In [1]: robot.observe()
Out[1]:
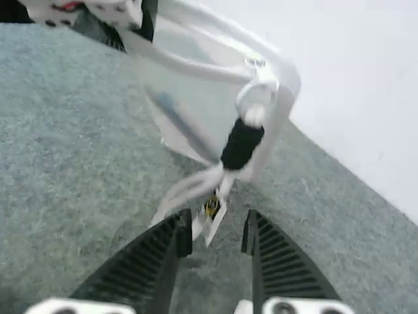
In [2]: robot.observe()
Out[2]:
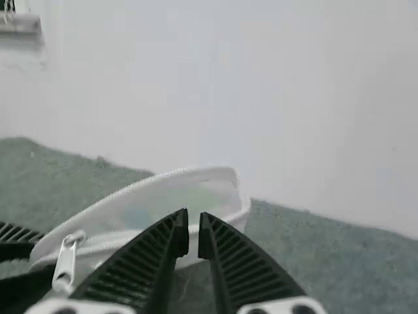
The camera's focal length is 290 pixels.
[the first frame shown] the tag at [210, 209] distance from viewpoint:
23.7 cm.
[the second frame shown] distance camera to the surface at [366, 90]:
40.6 cm.
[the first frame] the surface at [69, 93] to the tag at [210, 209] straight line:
27.3 cm.
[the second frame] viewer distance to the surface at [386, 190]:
44.9 cm.
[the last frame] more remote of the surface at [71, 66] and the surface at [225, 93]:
The surface at [71, 66].
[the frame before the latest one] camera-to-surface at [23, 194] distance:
27.3 cm.
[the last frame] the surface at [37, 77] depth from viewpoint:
57.2 cm.
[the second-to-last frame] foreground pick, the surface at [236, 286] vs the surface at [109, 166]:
The surface at [236, 286].
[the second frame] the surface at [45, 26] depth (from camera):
52.6 cm.
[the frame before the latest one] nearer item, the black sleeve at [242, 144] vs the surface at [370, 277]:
The black sleeve at [242, 144].
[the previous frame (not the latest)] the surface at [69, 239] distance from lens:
25.4 cm.
